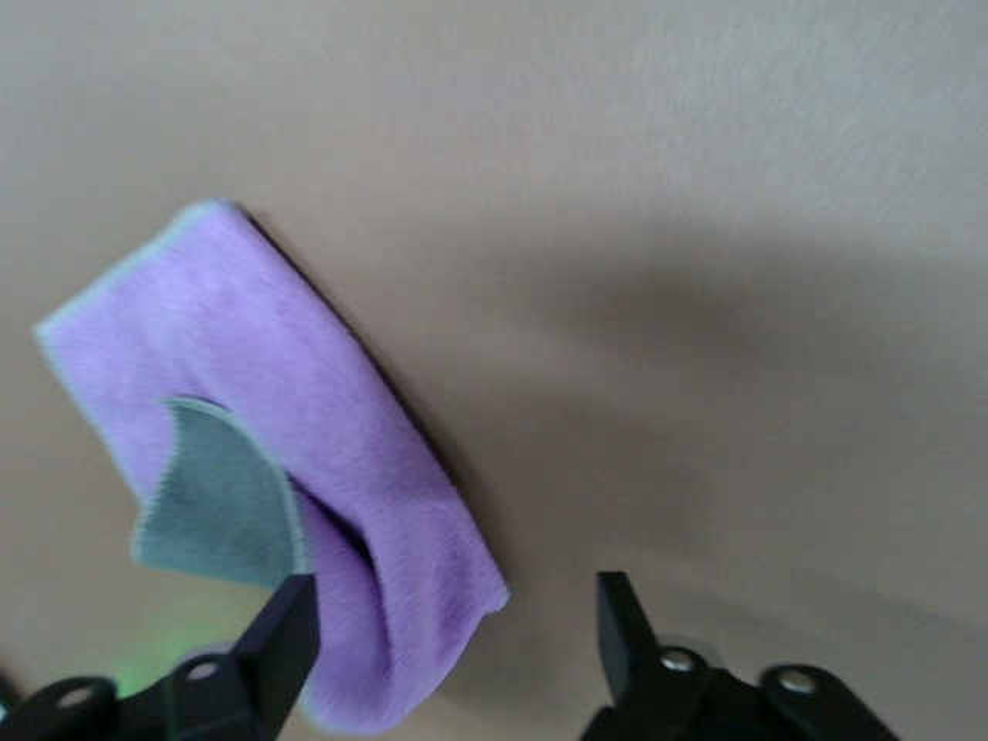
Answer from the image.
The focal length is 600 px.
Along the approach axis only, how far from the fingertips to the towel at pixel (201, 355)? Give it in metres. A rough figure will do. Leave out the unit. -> 0.10
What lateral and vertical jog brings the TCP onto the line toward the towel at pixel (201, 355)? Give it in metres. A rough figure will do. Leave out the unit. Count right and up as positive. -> [-0.11, 0.06]
